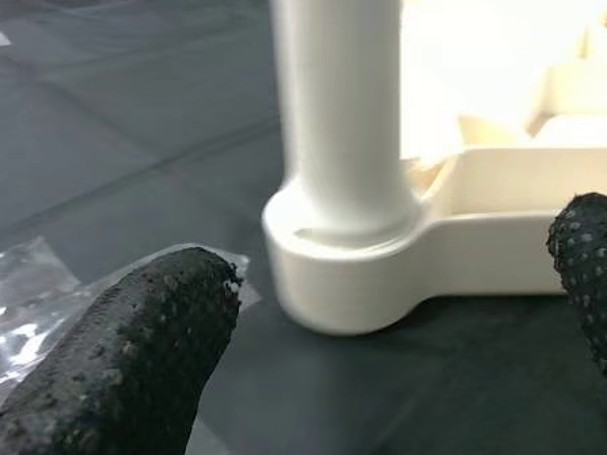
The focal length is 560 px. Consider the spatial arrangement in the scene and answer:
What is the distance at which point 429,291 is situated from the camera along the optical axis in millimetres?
190

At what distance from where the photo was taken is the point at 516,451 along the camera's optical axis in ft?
0.469

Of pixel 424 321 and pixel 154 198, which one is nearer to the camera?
pixel 424 321

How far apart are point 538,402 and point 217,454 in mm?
91

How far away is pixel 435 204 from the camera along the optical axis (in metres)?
0.177

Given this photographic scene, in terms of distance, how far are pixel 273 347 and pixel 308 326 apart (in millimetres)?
13

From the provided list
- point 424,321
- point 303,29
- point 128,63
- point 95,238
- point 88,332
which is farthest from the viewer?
point 128,63

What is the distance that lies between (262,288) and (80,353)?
0.468 ft

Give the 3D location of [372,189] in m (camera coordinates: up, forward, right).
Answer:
(0.011, 0.162, 0.021)

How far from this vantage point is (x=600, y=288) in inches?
3.06

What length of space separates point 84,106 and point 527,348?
0.321 meters

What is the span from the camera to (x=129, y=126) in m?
0.346

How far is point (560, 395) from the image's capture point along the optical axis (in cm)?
15.5

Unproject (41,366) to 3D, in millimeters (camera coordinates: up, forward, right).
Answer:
(-16, 67, -30)

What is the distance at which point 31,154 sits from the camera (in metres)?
0.323

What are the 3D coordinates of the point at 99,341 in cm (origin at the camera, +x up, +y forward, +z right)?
(-1.3, 6.8, -2.4)

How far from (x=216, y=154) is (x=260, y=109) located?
6.5 cm

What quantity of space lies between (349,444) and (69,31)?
513mm

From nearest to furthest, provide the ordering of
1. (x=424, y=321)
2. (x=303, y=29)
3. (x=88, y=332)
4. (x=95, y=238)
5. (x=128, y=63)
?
(x=88, y=332) → (x=303, y=29) → (x=424, y=321) → (x=95, y=238) → (x=128, y=63)

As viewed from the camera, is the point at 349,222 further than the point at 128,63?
No

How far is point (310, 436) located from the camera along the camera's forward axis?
155mm

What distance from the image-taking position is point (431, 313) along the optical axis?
189 millimetres

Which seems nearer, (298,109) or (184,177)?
(298,109)
